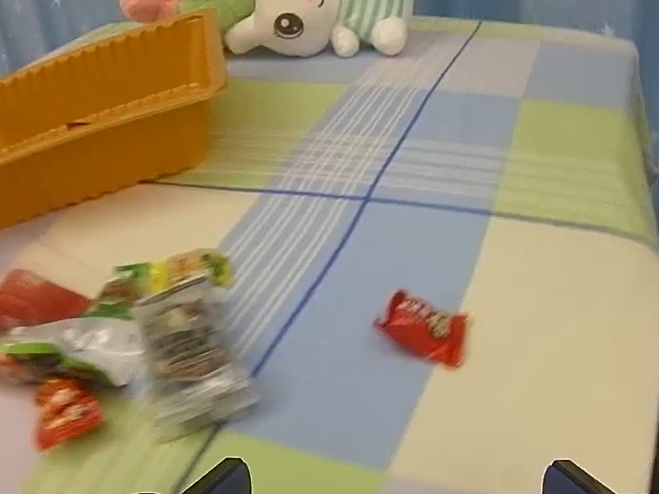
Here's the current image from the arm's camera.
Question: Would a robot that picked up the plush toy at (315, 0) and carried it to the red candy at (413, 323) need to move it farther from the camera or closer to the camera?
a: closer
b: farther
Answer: a

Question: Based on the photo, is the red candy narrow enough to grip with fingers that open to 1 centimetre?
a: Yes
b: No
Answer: b

